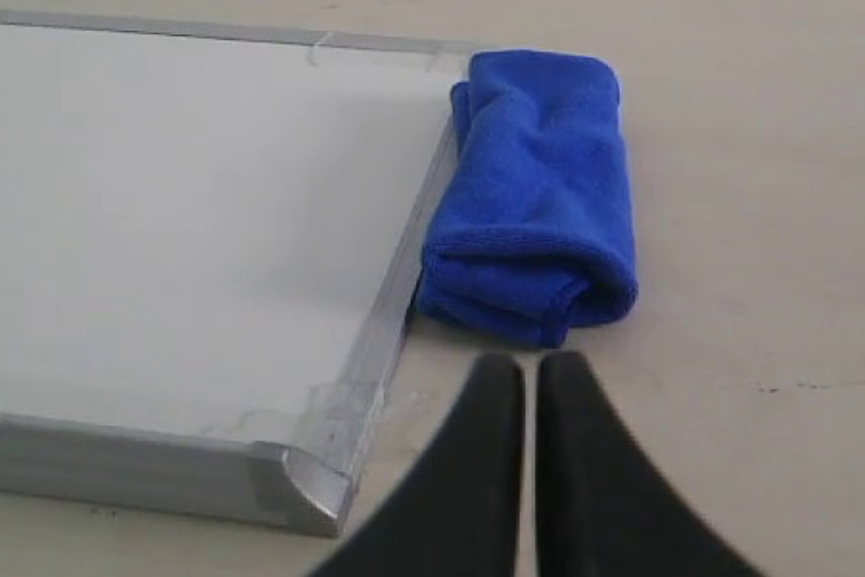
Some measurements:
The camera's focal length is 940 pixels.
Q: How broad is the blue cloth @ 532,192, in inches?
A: 2.9 inches wide.
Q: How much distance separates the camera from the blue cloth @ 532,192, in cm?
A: Looks like 37.5 centimeters.
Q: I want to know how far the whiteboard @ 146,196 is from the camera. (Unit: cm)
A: Depth: 42.6 centimeters.
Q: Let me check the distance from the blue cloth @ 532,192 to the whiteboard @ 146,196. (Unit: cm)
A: Around 18.1 centimeters, point to point.
